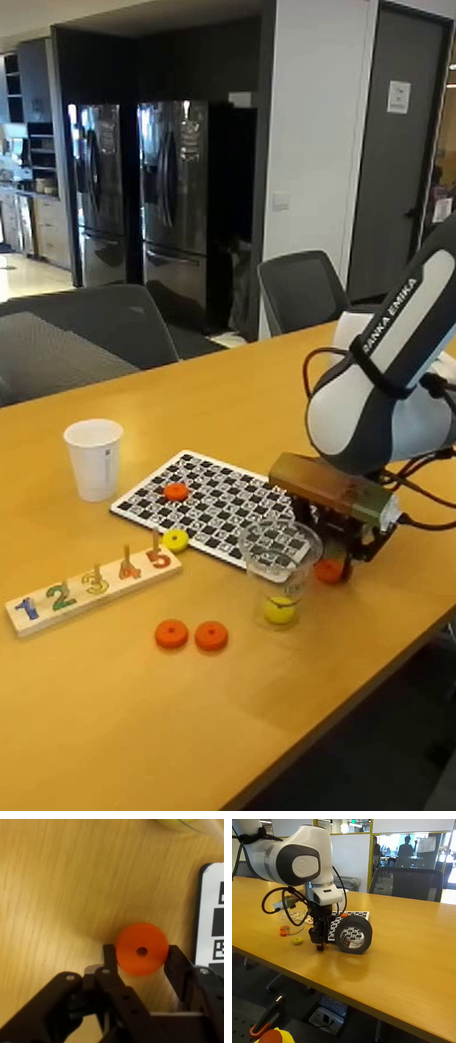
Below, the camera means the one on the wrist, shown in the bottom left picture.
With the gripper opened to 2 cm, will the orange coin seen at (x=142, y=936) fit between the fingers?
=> Nope.
